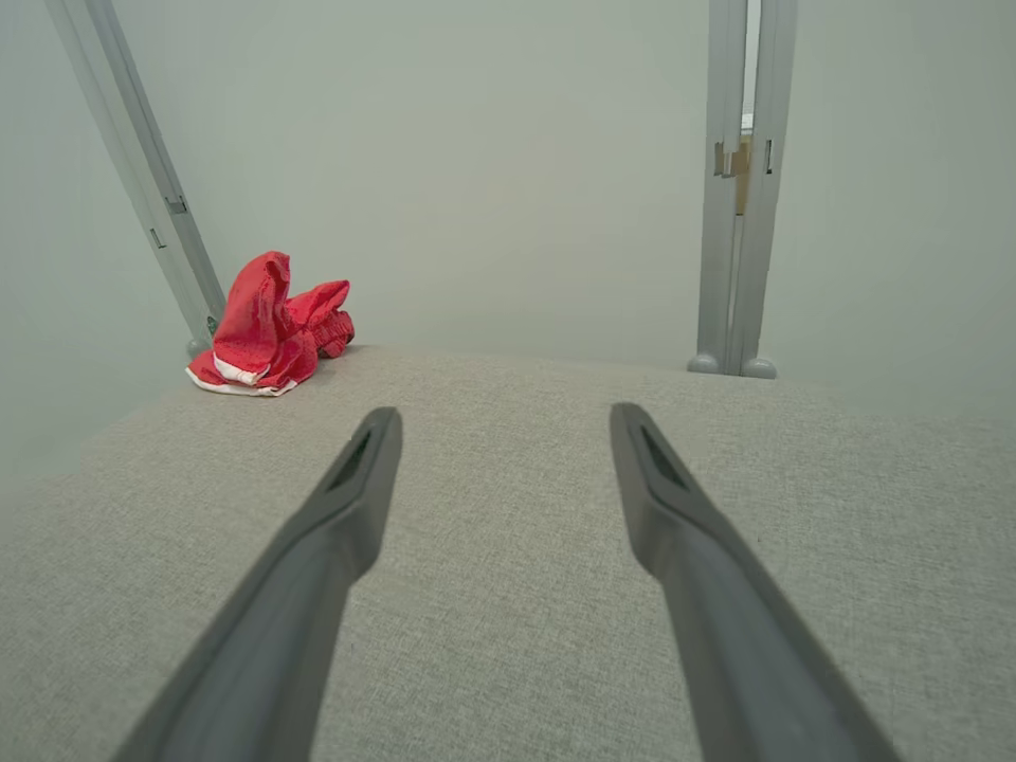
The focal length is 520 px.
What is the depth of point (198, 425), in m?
0.456
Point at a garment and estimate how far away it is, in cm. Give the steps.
Position in the image: (269, 327)
Edges: (225, 305), (319, 361)
Apparent size = √((319 - 225)² + (361 - 305)²) = 109 px
True size ≈ 9.8 cm
Depth = focal length × true size / apparent size = 520 × 9.8 / 109 = 46.8 cm
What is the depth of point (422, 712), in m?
0.207
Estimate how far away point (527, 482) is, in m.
0.314
